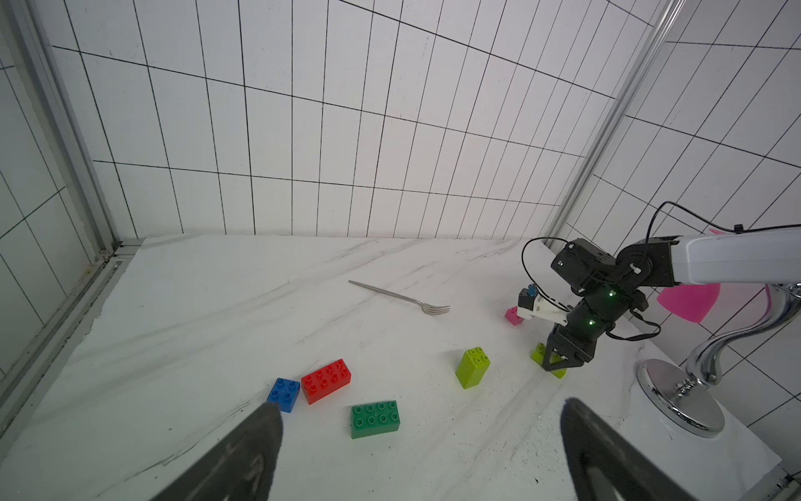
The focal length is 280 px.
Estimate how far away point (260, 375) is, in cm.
38.9
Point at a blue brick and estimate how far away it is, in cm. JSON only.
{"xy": [285, 390], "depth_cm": 37.3}
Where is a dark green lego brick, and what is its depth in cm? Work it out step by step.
Location: (374, 418)
Opposite edges: (351, 422), (398, 415)
Size in pixels = √((398 − 351)² + (422 − 415)²) = 48 px
Actual size ≈ 6.3 cm
Distance from the camera = focal length × actual size ÷ size in pixels = 280 × 6.3 ÷ 48 = 36.8 cm
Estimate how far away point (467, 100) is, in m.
0.671
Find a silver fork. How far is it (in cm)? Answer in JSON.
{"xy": [432, 310], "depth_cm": 57.5}
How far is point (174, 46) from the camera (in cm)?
45.2
